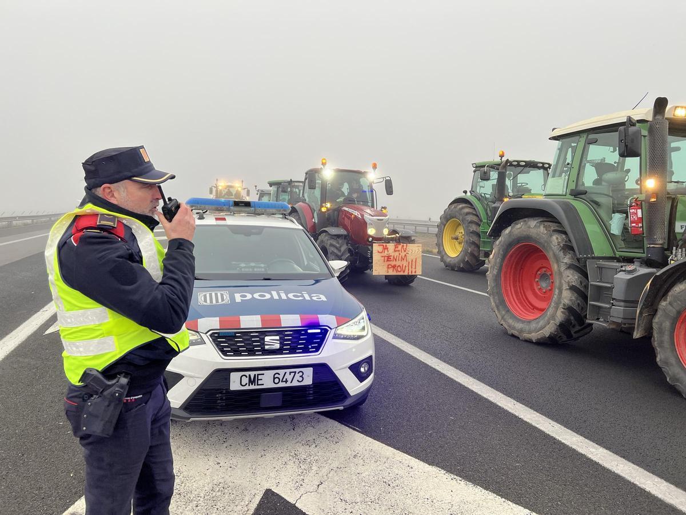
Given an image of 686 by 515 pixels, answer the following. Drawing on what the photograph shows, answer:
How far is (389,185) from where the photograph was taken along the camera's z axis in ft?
34.6

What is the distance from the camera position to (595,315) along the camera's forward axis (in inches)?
174

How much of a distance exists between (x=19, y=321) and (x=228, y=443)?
459 cm

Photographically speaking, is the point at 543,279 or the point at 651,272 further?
the point at 543,279

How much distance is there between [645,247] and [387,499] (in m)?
3.54

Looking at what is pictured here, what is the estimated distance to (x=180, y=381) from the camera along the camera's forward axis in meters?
2.68

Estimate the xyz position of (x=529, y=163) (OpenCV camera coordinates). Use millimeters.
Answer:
(4298, -2172, 10250)

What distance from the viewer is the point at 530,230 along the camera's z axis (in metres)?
5.30

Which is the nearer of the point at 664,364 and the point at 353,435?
the point at 353,435

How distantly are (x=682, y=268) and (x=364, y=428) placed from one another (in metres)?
2.93

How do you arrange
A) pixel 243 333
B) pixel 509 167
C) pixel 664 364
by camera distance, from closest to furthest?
1. pixel 243 333
2. pixel 664 364
3. pixel 509 167

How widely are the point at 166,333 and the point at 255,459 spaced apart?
4.78ft

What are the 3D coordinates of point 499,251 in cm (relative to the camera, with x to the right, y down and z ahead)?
(204, -8, 578)

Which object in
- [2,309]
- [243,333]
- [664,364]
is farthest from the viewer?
[2,309]

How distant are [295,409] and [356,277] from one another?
23.6 ft

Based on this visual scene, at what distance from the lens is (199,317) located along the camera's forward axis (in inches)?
114

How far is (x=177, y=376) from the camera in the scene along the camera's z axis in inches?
106

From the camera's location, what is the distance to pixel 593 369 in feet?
14.3

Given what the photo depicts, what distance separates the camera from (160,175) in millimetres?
1700

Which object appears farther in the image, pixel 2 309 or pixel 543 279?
pixel 2 309

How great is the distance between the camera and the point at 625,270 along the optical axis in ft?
13.5

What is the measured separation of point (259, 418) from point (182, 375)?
86 centimetres

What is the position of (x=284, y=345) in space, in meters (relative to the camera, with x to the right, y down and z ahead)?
(-0.37, 0.56, 2.82)
